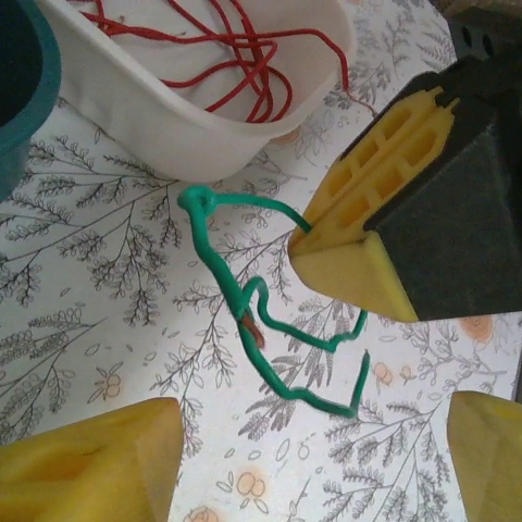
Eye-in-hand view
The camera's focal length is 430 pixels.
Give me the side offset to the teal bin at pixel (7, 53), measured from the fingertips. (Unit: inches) 4.6 inches to the left
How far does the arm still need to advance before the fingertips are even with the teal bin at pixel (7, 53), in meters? Approximately 0.108 meters
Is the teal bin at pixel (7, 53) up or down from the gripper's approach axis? Up
